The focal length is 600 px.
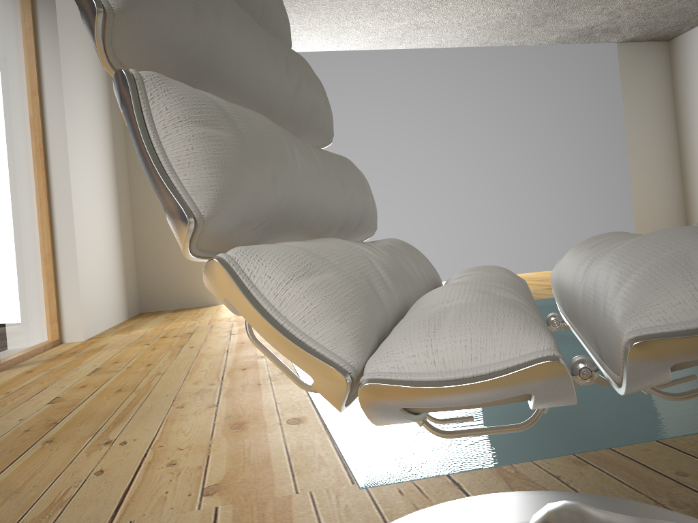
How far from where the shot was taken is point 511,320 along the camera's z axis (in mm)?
369

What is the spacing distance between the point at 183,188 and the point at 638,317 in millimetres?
289

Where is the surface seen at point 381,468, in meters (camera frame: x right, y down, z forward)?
(0.06, 0.39, 1.06)

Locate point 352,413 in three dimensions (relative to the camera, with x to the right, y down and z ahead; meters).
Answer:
(0.01, 0.40, 1.43)

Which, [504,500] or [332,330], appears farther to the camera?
[504,500]

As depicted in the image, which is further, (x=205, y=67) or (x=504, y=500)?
(x=504, y=500)

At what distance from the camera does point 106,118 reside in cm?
496

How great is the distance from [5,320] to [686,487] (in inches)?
114

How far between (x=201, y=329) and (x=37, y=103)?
5.48 ft

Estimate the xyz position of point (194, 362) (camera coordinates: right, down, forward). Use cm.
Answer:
(-62, 48, 243)

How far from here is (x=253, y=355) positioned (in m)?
2.48

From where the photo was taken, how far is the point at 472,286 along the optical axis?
459 millimetres

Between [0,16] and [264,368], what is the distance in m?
2.43

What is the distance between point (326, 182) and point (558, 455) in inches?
27.8

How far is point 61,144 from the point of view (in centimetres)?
366

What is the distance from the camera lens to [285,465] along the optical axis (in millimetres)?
1116

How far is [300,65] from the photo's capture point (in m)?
0.77

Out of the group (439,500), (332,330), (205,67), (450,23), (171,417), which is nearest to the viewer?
(332,330)

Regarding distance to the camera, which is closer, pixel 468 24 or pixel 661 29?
pixel 468 24

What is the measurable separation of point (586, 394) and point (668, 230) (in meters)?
1.08

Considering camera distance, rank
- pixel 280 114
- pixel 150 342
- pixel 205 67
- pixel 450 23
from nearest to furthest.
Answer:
pixel 205 67 < pixel 280 114 < pixel 150 342 < pixel 450 23

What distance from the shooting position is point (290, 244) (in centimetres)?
44

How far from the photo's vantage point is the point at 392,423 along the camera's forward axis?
0.40 metres
